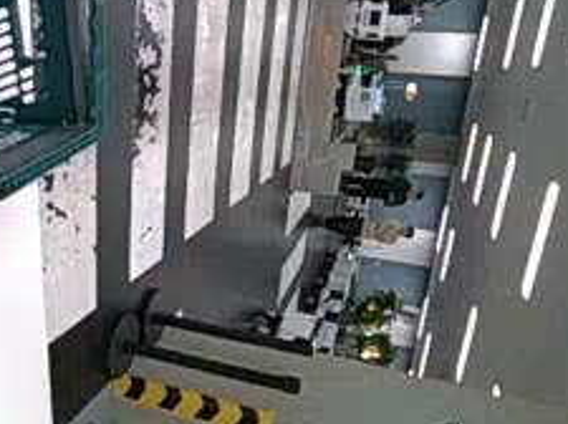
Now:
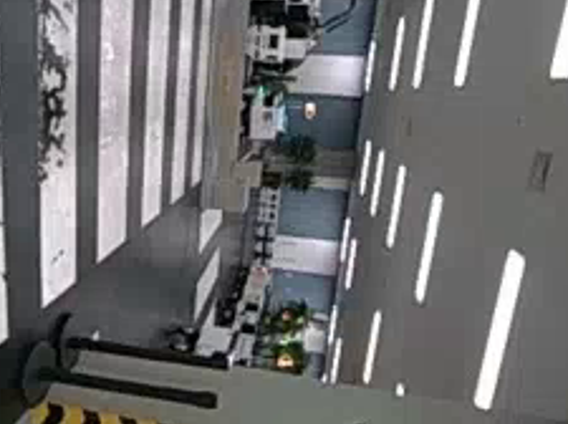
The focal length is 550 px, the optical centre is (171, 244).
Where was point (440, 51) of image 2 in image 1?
[567, 26]
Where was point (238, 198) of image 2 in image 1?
[329, 181]
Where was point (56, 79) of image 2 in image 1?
[152, 56]
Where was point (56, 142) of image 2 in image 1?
[150, 119]
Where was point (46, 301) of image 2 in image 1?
[133, 276]
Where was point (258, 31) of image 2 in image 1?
[359, 7]
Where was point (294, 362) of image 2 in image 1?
[379, 353]
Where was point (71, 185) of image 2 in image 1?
[162, 163]
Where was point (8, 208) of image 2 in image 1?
[101, 183]
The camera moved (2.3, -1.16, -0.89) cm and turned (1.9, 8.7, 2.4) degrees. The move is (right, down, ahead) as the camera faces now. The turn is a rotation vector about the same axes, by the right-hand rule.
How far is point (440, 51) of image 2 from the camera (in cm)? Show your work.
Same point in image 1: (567, 26)
Lens distortion: small
With the camera's turn undone = (567, 26) rotated by (-1.9, -8.7, -2.4) degrees = (440, 52)
Disparity in y = 52 - 51 = 1 px, too small to triangulate
Estimated depth ≈ 669.5 cm
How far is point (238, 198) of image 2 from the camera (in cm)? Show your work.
Same point in image 1: (329, 181)
Lens distortion: small
With the camera's turn undone = (329, 181) rotated by (-1.9, -8.7, -2.4) degrees = (239, 196)
Disparity in y = 196 - 198 = -2 px, too small to triangulate
Estimated depth ≈ 676.5 cm
